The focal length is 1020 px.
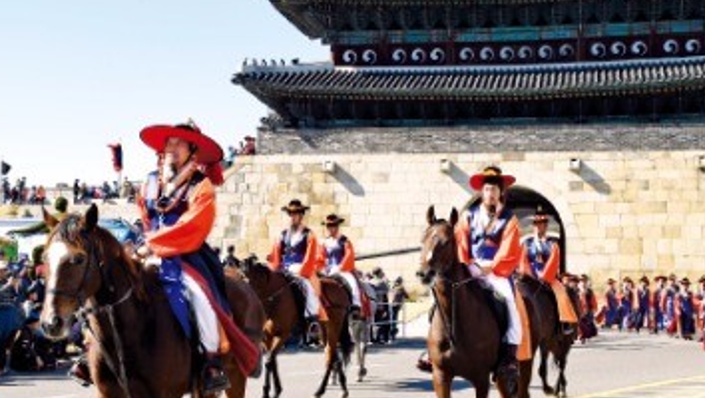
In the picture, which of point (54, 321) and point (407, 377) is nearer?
point (54, 321)

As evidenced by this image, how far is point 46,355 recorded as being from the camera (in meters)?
19.2

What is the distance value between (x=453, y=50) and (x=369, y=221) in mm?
8278

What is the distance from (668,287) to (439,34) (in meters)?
15.1

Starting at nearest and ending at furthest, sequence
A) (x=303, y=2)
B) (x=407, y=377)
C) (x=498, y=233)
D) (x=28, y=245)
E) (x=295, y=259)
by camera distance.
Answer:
1. (x=498, y=233)
2. (x=295, y=259)
3. (x=407, y=377)
4. (x=28, y=245)
5. (x=303, y=2)

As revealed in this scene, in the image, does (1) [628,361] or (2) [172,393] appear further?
(1) [628,361]

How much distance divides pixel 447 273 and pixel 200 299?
7.96 ft

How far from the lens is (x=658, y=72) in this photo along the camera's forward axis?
130 ft

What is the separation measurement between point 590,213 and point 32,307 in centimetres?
2571

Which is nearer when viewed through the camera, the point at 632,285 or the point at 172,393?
the point at 172,393

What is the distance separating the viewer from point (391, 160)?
40.8m

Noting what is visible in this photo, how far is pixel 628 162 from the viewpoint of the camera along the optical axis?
39.4 metres

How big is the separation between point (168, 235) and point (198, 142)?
83 cm

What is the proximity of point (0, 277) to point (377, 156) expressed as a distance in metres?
23.7

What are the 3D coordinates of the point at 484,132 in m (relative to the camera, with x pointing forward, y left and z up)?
(40.69, -5.27, 2.65)

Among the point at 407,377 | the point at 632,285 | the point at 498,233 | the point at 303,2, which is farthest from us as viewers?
the point at 303,2

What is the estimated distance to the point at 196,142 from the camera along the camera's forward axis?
24.4 feet

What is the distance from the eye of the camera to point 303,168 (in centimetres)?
4122

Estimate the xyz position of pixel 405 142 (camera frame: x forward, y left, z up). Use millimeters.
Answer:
(40911, -2113, 2267)

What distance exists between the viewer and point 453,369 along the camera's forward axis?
855 cm

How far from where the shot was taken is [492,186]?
9704 millimetres

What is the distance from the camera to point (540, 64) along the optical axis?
1657 inches

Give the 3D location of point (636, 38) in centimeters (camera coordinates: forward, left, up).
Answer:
(4175, -1151, 649)
